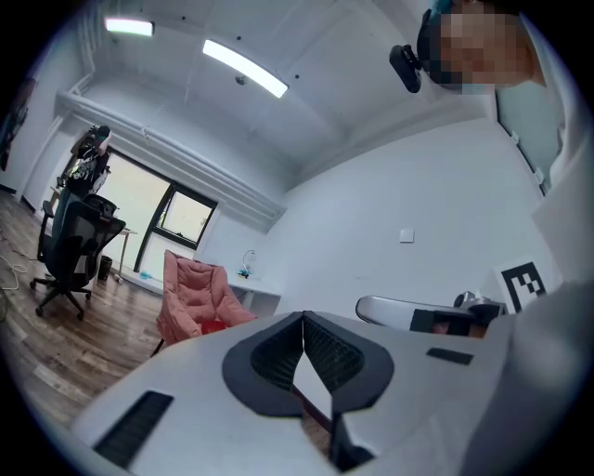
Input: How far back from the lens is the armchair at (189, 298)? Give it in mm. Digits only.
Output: 868
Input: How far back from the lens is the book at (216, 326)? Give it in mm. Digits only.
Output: 840
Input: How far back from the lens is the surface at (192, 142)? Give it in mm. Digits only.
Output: 1698
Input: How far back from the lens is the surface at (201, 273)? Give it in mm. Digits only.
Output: 1043
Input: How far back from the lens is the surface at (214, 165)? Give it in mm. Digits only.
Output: 1661
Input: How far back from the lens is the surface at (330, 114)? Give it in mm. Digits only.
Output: 1719
